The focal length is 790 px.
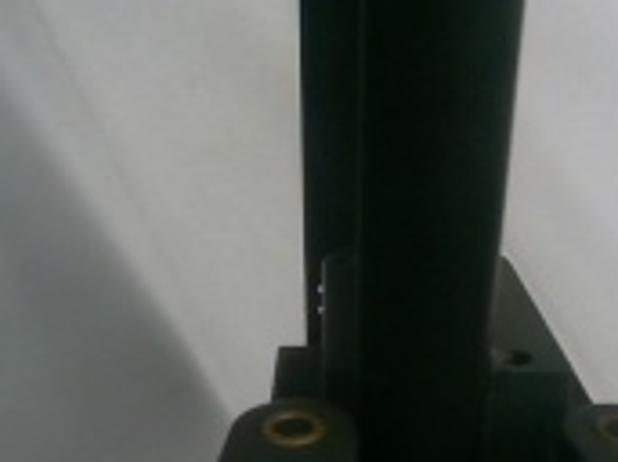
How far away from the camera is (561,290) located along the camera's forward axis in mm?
226

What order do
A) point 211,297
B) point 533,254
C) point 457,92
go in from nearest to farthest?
point 457,92 → point 211,297 → point 533,254

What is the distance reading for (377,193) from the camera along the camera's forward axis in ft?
0.219

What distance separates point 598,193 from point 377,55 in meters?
0.204

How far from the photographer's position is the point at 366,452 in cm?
7.5

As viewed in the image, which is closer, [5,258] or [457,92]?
[457,92]

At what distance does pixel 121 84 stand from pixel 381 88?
0.549 ft

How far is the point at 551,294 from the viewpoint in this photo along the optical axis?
224mm

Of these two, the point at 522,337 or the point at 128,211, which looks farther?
the point at 128,211

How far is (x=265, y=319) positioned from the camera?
0.645 ft

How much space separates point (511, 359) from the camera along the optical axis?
8.3cm

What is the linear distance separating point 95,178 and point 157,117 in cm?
2.6

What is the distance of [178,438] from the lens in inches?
7.00

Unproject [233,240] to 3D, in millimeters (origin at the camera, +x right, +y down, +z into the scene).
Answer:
(-19, 3, 205)

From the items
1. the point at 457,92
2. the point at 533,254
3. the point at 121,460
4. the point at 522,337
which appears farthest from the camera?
the point at 533,254

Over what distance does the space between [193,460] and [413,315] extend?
12.1 centimetres

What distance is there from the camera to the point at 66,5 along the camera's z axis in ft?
0.742

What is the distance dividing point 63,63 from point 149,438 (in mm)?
105

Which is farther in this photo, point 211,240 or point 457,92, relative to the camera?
point 211,240

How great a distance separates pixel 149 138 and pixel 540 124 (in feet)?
0.410

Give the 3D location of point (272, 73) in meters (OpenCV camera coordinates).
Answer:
(-0.010, -0.046, 0.234)

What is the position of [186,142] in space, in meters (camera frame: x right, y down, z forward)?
(-0.033, -0.024, 0.215)

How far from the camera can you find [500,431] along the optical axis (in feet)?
0.249
